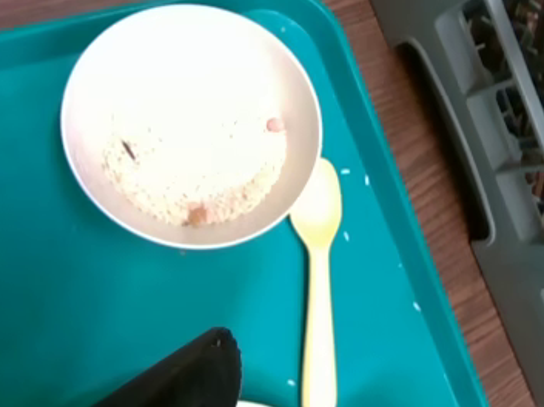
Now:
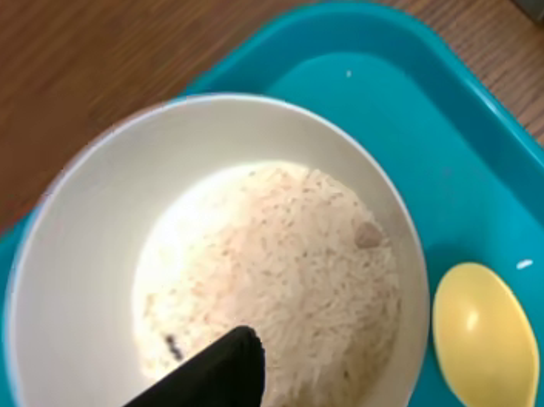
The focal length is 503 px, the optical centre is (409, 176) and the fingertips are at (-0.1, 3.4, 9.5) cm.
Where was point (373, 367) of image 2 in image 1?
[260, 197]
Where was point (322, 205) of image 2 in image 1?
[253, 98]
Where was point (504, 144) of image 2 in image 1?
[356, 105]
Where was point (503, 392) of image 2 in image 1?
[320, 230]
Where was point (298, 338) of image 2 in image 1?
[221, 167]
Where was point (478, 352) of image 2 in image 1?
[314, 206]
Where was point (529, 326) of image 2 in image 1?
[340, 203]
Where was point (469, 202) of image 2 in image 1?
[327, 127]
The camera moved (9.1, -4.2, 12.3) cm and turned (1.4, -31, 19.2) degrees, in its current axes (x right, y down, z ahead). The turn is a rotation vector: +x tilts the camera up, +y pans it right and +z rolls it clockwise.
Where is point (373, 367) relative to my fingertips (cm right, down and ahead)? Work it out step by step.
Match in image 1: (260, 197)
Lens distortion: small
With the camera's turn undone = (260, 197) rotated by (-1.4, 31, -19.2) degrees = (551, 211)
Parallax in x = 551 - 373 = 178 px
Pixels from centre = 551 - 409 = 142 px
Depth = (focal length · move right - pixels from centre · move ahead) / parallax = (503 · 9.1 - 142 · 12.3) / 178 = (4577.3 - 1746.6) / 178 = 2830.7 / 178 = 15.9 cm
Right of the camera = (x - centre x) · depth / focal length = (373 - 409) · 15.9 / 503 = -1.1 cm
Down from the camera = (y - centre y) · depth / focal length = (367 - 176) · 15.9 / 503 = 6.0 cm
From the fingertips = (right, down, depth) - fingertips = (-1.1, 6.0, 15.9) - (-0.1, 3.4, 9.5) = (-1.0, 2.6, 6.4) cm
Between the fingers? no
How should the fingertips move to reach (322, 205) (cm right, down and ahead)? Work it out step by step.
Match in image 1: (253, 98)
Lens distortion: small
With the camera's turn undone = (253, 98) rotated by (-1.4, 31, -19.2) degrees = (513, 121)
Parallax in x = 513 - 322 = 191 px
Pixels from centre = 513 - 409 = 104 px
Depth = (focal length · move right - pixels from centre · move ahead) / parallax = (503 · 9.1 - 104 · 12.3) / 191 = (4577.3 - 1279.2) / 191 = 3298.1 / 191 = 17.3 cm
Right of the camera = (x - centre x) · depth / focal length = (322 - 409) · 17.3 / 503 = -3.0 cm
Down from the camera = (y - centre y) · depth / focal length = (205 - 176) · 17.3 / 503 = 1.0 cm
From the fingertips = (right, down, depth) - fingertips = (-3.0, 1.0, 17.3) - (-0.1, 3.4, 9.5) = (-2.9, -2.4, 7.8) cm
Between the fingers? no
